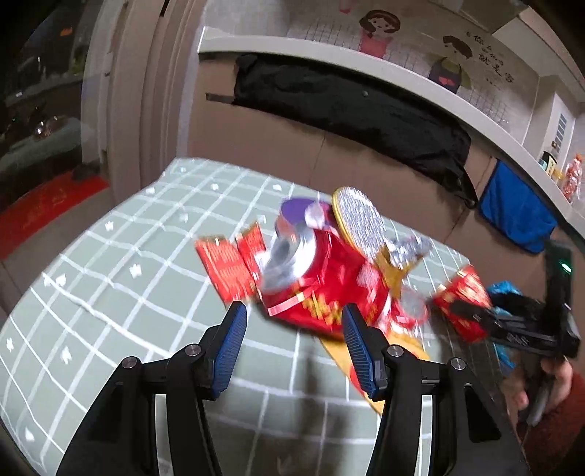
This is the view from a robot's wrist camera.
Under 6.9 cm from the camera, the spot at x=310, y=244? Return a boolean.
False
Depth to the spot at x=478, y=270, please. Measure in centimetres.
54.2
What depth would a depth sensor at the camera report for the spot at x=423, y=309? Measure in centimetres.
22.4
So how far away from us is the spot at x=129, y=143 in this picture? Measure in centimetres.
50.8
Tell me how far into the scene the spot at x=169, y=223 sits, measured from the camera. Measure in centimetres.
24.4
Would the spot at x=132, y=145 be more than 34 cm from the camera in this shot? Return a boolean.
True
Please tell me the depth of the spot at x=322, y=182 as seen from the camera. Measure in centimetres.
62.1
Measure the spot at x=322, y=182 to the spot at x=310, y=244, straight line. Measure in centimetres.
49.7
